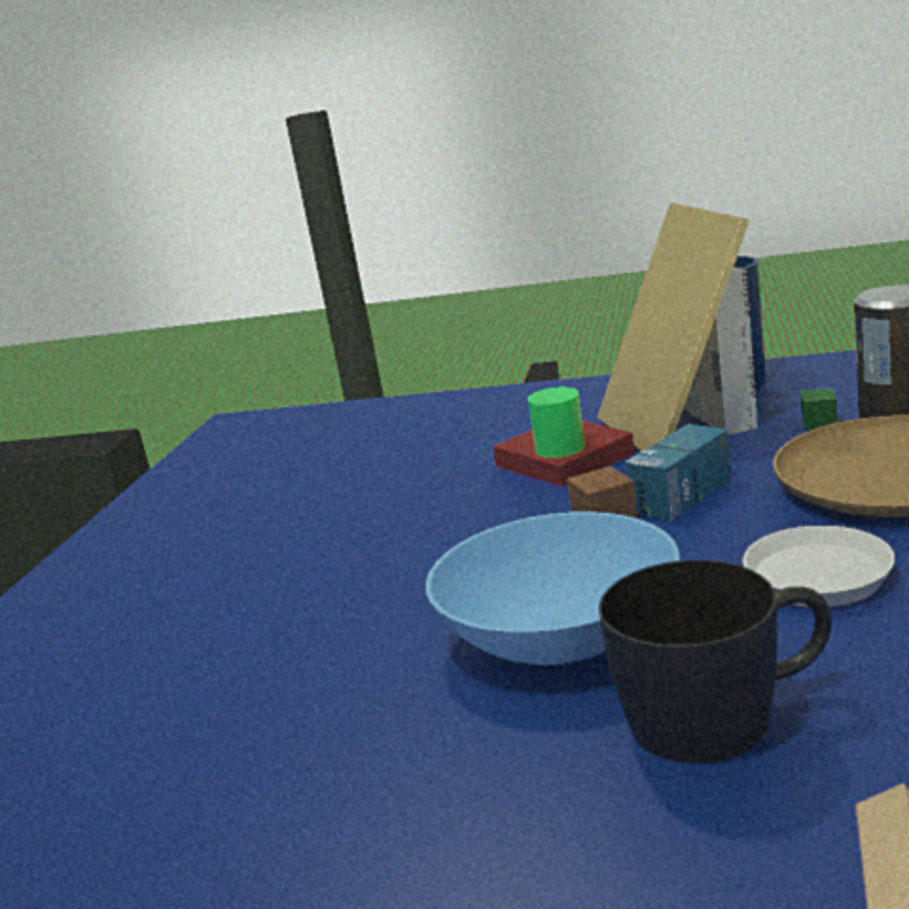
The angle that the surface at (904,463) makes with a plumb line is 90 degrees.
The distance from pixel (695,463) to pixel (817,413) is 18.5cm.
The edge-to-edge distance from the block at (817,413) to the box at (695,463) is 12.6cm.
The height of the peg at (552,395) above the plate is 5.2cm.
